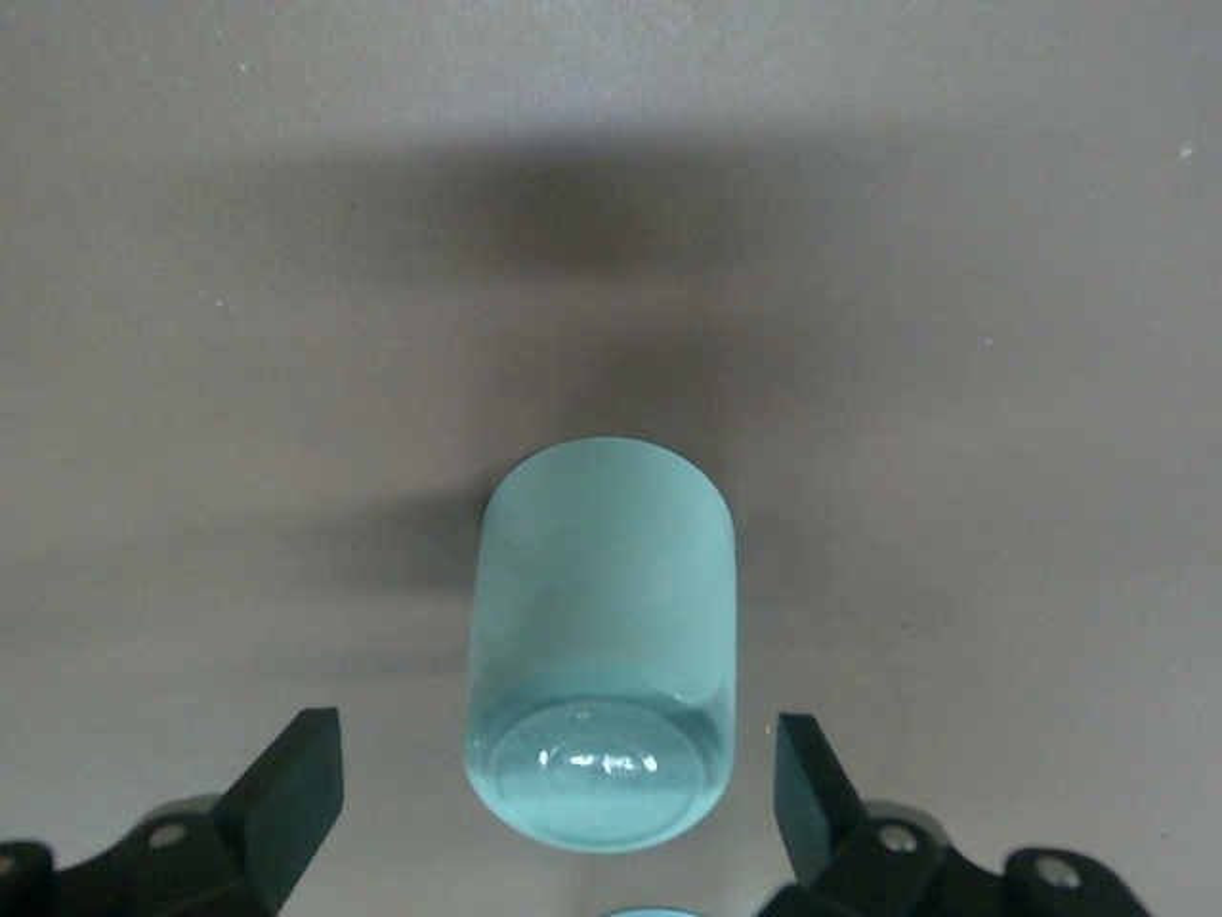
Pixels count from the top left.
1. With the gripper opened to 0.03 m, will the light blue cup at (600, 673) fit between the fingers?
No.
